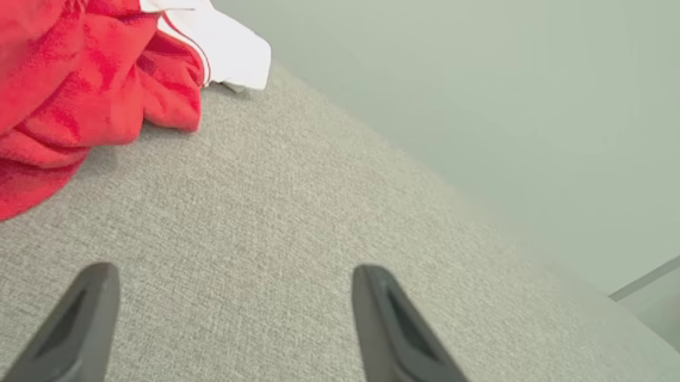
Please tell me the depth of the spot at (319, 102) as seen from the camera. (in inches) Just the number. 17.4
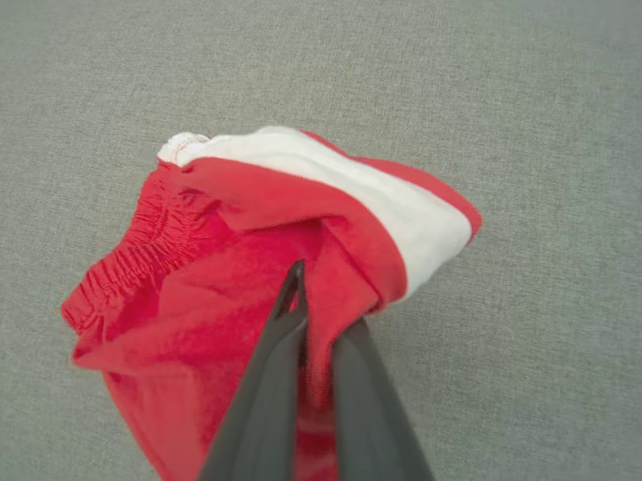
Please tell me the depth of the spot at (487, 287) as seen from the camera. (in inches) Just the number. 7.0
